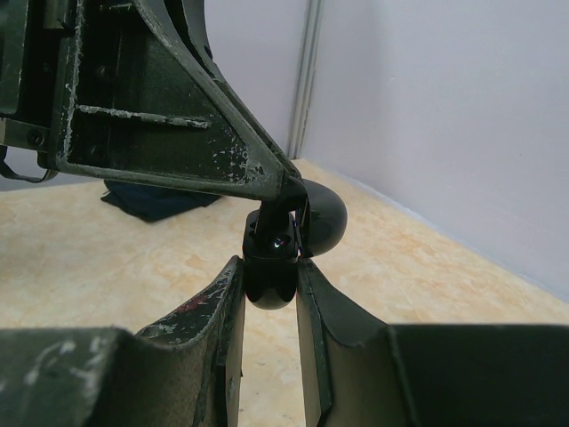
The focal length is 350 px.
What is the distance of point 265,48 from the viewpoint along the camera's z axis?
828 millimetres

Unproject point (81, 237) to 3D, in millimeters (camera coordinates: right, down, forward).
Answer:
(-297, 32, 506)

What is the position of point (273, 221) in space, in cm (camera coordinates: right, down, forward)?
(-0.4, 0.2, 12.2)

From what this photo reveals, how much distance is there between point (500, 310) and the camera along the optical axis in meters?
0.49

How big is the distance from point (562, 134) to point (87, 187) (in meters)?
0.80

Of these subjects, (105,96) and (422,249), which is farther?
(422,249)

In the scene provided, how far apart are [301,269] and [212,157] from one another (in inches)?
2.02

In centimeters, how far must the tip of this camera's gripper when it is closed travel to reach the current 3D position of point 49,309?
35.7

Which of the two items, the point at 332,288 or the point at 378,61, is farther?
the point at 378,61

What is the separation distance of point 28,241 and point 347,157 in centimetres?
67.2

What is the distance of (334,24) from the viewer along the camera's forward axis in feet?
2.71

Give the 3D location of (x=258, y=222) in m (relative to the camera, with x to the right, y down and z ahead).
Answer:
(-0.009, 0.002, 0.123)

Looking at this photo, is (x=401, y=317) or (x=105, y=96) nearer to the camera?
(x=105, y=96)

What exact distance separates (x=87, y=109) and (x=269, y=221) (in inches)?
2.96

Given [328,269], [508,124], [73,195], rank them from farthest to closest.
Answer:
[73,195]
[508,124]
[328,269]

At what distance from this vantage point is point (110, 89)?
13.0 centimetres

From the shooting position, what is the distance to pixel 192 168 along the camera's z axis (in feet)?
0.40

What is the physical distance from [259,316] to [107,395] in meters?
0.40

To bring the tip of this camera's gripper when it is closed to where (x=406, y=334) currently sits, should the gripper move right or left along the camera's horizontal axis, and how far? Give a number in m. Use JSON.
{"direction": "right", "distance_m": 0.017}

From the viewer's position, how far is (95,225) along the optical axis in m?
0.54

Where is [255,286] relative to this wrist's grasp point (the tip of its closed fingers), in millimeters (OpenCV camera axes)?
(-7, 5, -23)

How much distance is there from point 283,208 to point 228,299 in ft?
0.12

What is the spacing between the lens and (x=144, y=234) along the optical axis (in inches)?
21.17

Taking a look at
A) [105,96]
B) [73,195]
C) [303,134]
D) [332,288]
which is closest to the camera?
[332,288]

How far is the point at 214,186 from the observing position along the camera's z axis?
0.12 m

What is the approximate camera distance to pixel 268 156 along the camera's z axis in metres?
0.12

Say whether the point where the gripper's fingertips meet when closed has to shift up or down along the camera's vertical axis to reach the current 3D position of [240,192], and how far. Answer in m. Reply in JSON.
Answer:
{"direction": "up", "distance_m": 0.028}
